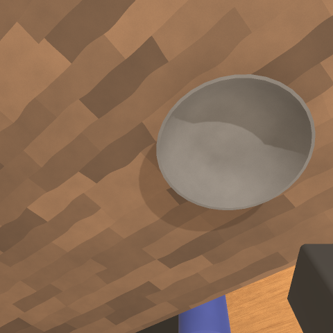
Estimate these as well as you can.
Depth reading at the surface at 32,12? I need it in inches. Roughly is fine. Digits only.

11

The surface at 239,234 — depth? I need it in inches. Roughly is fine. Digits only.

16

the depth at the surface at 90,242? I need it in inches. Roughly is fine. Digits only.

17

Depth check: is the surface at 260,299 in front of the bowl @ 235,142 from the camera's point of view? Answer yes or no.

No.

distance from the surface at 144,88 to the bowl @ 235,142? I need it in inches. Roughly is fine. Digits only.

4

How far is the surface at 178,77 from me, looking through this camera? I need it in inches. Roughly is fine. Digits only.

12

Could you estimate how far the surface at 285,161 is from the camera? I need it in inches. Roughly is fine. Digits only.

13

